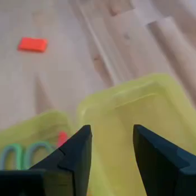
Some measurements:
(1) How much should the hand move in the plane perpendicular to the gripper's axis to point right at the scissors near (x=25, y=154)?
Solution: Left: 105mm / down: 92mm
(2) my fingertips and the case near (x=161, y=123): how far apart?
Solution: 150mm
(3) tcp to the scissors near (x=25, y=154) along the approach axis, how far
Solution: 101mm
